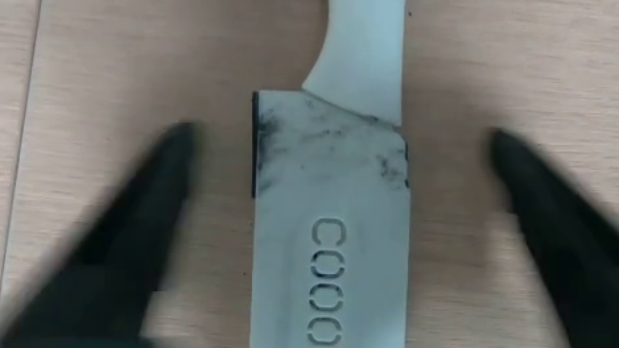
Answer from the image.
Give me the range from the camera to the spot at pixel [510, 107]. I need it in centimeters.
~14.2 cm.
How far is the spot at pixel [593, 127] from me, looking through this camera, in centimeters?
~14.3 cm.
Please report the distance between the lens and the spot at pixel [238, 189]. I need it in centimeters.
~14.1 cm.
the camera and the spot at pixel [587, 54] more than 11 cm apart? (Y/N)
Y.
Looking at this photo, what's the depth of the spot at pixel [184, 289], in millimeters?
~143 mm.
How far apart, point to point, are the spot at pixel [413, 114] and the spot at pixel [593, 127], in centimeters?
~6.1 cm.
